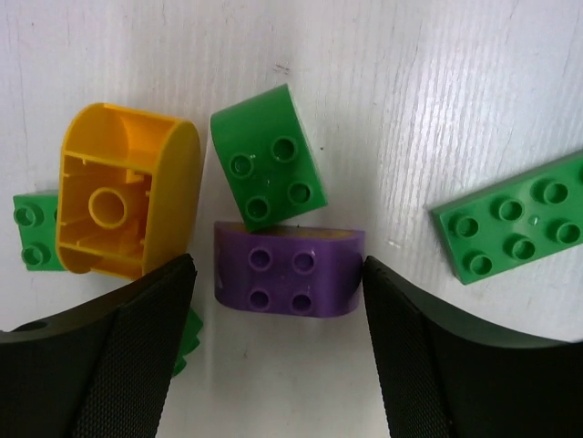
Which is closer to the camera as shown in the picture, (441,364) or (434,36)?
(441,364)

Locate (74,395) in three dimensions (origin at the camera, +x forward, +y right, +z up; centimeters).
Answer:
(6.8, -4.2, -3.3)

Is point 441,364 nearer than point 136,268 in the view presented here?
Yes

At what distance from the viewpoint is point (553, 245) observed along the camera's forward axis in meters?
0.132

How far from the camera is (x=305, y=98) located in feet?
0.451

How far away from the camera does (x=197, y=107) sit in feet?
0.466

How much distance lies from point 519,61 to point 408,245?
78mm

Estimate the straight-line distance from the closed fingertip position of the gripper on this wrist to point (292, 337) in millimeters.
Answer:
36

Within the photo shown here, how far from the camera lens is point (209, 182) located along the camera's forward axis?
0.486 ft

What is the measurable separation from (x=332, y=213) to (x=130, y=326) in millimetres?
86

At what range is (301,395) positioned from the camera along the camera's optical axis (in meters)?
0.167

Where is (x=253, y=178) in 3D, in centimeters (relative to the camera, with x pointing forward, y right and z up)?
(12.6, -1.3, 1.6)

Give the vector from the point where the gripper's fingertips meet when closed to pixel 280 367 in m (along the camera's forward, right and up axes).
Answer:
(0.015, 0.001, -0.049)

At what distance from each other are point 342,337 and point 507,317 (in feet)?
0.229

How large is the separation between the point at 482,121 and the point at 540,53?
29mm

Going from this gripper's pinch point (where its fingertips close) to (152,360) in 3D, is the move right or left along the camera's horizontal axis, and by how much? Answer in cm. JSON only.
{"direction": "left", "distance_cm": 3.5}

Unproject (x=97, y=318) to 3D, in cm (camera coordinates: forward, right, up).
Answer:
(8.1, -4.4, -2.1)

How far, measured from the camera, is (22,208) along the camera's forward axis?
0.137 metres

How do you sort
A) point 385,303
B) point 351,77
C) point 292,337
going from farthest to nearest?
point 292,337, point 351,77, point 385,303

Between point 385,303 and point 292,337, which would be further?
point 292,337

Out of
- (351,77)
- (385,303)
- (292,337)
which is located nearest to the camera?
(385,303)

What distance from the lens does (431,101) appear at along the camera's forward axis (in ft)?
0.439

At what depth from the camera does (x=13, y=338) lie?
2.41 inches

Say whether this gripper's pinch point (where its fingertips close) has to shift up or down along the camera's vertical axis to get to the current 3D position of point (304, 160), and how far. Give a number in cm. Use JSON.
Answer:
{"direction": "up", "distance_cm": 3.9}

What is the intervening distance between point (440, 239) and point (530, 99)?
61 mm

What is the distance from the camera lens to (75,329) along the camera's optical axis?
0.236 feet
